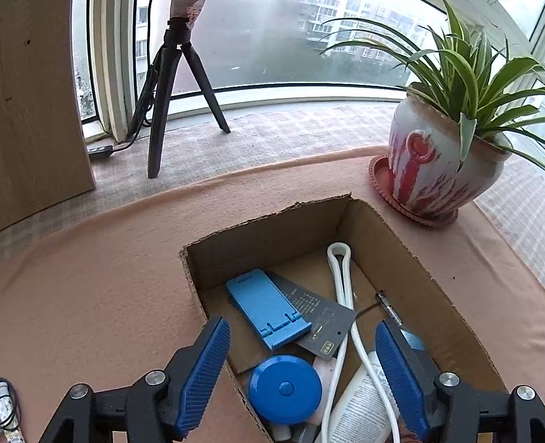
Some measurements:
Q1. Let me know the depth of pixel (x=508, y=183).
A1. Approx. 516 mm

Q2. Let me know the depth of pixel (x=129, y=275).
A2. Approx. 240 mm

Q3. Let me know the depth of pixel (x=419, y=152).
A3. Approx. 275 mm

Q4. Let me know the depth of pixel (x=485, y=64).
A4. Approx. 191 mm

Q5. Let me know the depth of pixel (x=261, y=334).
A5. Approx. 200 mm

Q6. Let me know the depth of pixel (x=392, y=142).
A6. Approx. 325 mm

